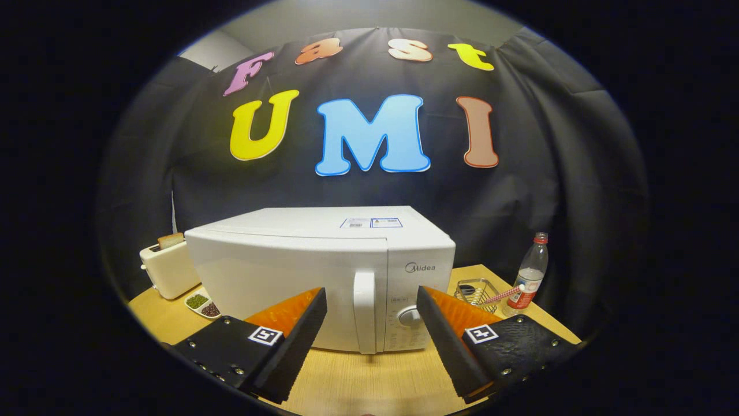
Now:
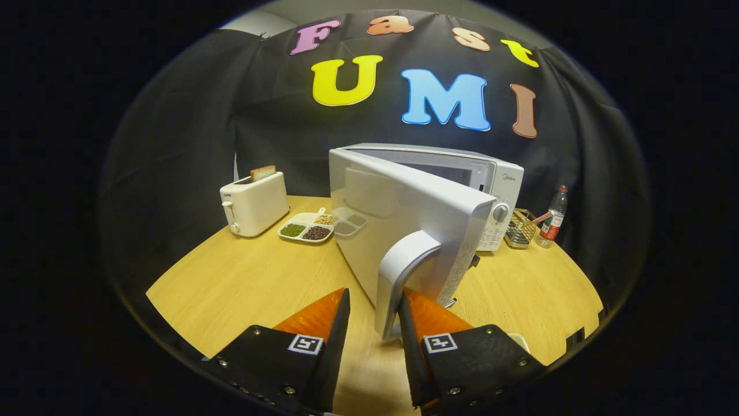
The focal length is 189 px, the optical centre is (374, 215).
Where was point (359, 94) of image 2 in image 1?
[270, 143]
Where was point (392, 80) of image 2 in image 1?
[308, 119]
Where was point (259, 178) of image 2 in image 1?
[166, 246]
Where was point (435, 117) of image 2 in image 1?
[355, 162]
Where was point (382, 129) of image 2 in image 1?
[293, 184]
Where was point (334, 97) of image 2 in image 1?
[247, 150]
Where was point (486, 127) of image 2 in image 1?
[424, 165]
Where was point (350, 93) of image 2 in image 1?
[261, 142]
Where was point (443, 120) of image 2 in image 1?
[365, 165]
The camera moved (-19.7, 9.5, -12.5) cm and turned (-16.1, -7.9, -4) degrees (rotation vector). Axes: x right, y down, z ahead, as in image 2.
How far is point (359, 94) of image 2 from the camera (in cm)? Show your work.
Match in image 1: (270, 143)
Lens distortion: too large to triangulate
Depth by eye ~ 59.7 cm
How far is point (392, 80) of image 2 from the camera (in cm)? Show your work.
Match in image 1: (308, 119)
Lens distortion: too large to triangulate
Depth by eye ~ 55.0 cm
